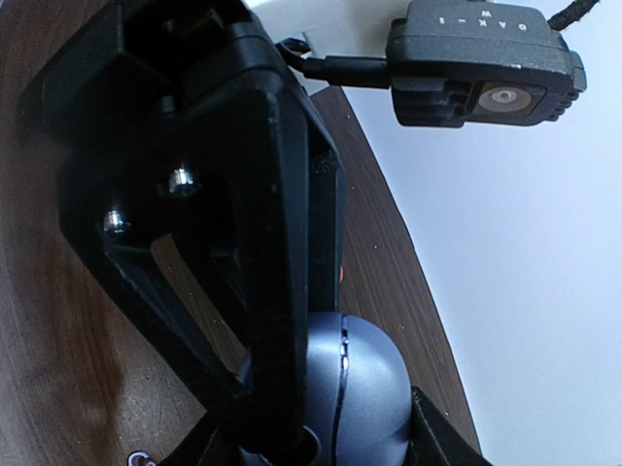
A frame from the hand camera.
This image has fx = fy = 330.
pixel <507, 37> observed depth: 6 cm.
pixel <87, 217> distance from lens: 6 cm.
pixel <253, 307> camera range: 6 cm.
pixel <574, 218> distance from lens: 46 cm.
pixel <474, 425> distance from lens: 57 cm.
